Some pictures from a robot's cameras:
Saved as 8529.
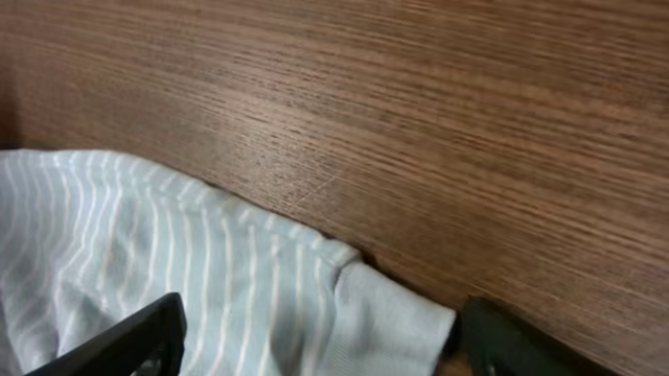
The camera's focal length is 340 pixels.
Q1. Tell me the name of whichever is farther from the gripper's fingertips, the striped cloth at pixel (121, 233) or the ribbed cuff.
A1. The striped cloth

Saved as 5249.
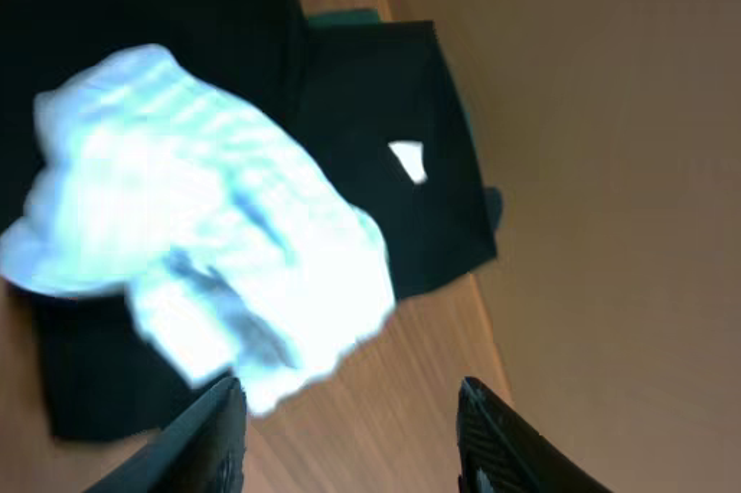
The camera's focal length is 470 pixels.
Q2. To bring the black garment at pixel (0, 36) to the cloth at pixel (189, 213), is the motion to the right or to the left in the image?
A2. Right

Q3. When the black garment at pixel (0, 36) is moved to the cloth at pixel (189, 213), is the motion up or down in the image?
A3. Down

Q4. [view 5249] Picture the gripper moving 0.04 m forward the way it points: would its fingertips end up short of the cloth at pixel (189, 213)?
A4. Yes

